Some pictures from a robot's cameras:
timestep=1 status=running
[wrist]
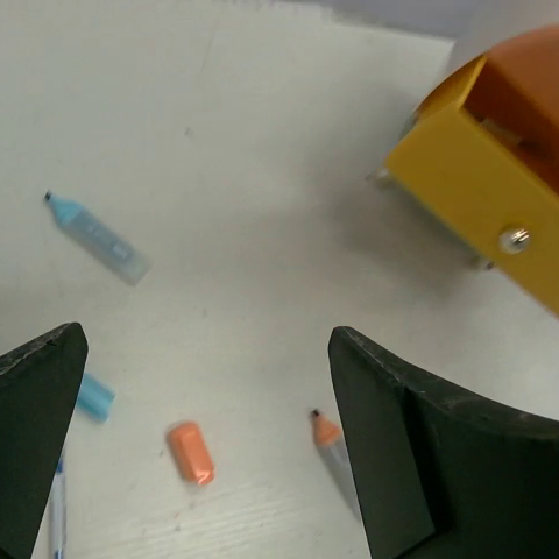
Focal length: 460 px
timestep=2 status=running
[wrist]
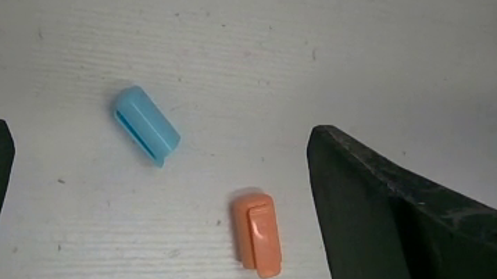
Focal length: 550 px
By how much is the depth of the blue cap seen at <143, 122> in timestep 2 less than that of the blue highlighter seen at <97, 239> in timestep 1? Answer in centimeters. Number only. 7.7
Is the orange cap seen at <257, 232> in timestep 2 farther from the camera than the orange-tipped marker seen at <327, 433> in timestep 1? No.
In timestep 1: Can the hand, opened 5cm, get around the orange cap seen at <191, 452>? Yes.
